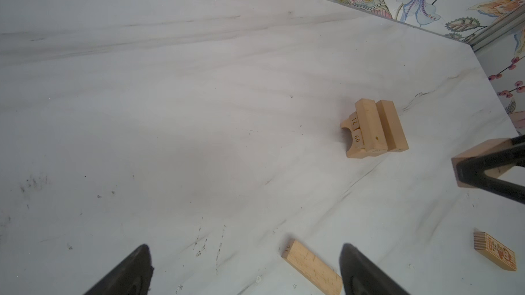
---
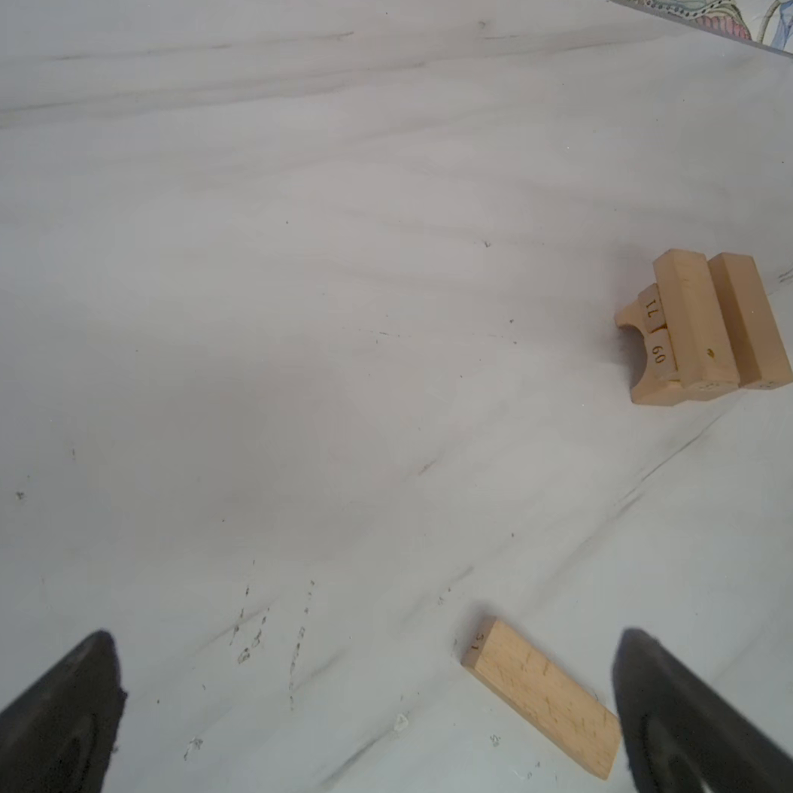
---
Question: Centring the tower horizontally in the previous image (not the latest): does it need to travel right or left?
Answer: left

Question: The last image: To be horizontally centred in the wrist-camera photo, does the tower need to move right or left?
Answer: left

